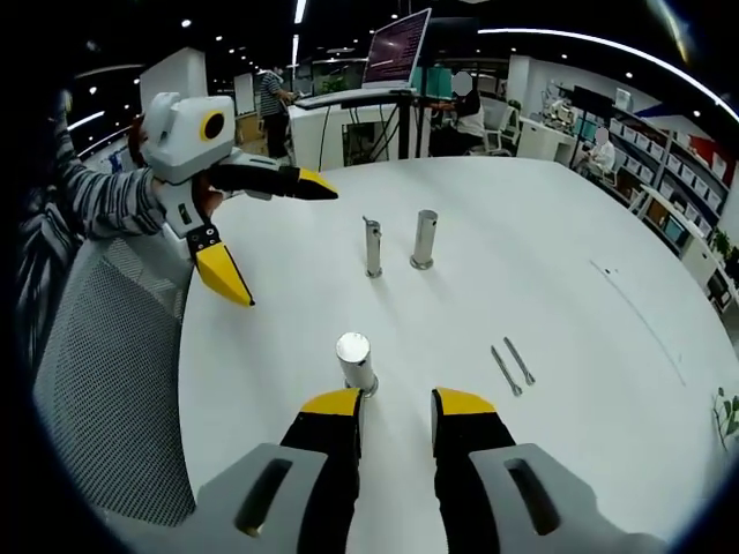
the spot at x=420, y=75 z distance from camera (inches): 50.3
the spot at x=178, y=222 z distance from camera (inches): 5.7
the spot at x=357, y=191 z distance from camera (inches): 16.2
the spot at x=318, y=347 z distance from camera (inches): 7.9
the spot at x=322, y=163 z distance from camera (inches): 69.6
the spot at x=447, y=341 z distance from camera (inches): 8.2
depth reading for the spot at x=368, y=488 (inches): 4.8
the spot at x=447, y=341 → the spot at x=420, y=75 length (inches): 74.3
